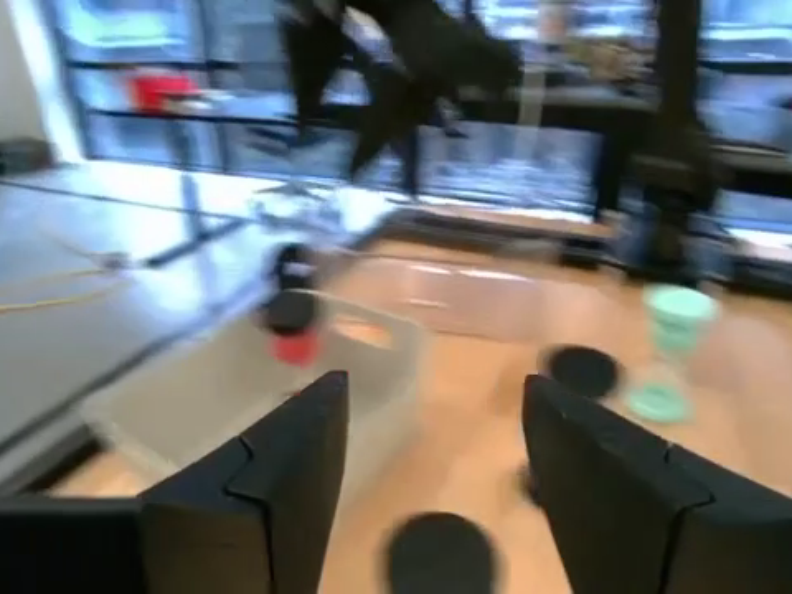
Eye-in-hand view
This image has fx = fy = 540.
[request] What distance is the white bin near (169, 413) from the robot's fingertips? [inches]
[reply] ~12.1 inches
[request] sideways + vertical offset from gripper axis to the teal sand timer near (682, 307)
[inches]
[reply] right: 7.9 inches; down: 3.0 inches
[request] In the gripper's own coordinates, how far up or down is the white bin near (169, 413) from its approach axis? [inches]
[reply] down: 5.6 inches
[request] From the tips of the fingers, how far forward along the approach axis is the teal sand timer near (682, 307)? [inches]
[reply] ~10.2 inches
